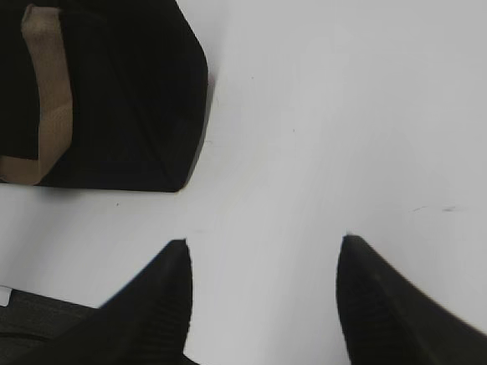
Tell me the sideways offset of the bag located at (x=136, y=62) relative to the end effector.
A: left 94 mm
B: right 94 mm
A
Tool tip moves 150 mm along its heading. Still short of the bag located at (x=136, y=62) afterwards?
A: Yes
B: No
A
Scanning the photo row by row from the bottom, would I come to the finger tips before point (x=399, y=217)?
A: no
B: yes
B
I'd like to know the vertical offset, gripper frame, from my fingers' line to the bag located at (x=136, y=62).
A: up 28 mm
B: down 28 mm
A
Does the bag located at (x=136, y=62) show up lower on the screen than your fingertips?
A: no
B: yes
A
